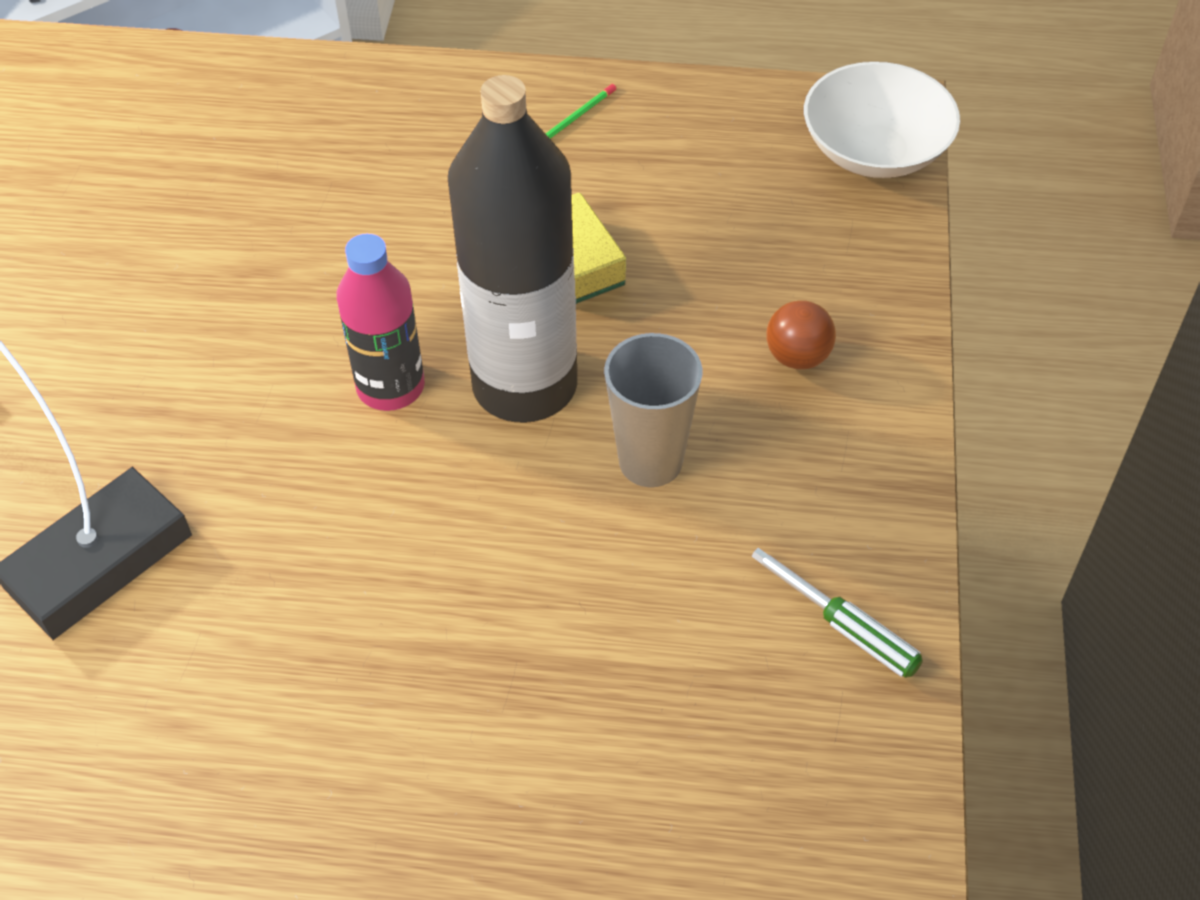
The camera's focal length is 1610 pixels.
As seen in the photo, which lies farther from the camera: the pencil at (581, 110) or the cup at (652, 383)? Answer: the pencil
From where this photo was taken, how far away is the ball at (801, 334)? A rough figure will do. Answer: 1.3 m
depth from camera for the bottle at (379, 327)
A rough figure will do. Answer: 1.2 m
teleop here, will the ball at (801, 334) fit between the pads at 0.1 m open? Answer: yes
